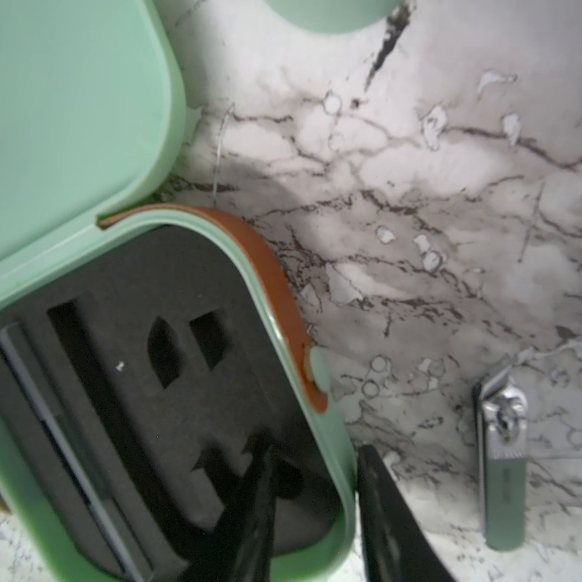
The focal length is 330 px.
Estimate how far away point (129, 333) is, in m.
0.090
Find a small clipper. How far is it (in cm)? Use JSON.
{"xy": [501, 453], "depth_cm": 8.8}
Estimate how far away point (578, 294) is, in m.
0.087
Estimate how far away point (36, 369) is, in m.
0.096
